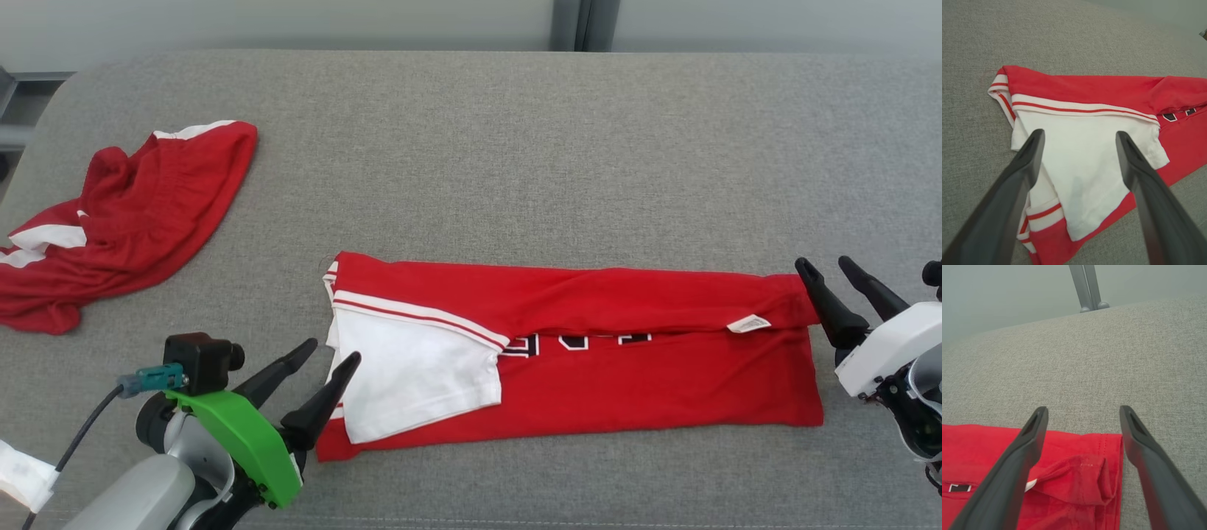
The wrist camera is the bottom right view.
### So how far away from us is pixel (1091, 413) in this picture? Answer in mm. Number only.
179

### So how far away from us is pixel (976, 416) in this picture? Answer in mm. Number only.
225

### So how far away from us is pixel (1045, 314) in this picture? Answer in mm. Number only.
615

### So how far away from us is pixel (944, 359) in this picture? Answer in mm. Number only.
360

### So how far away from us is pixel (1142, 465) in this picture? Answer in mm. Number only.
73

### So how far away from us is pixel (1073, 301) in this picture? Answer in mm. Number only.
566

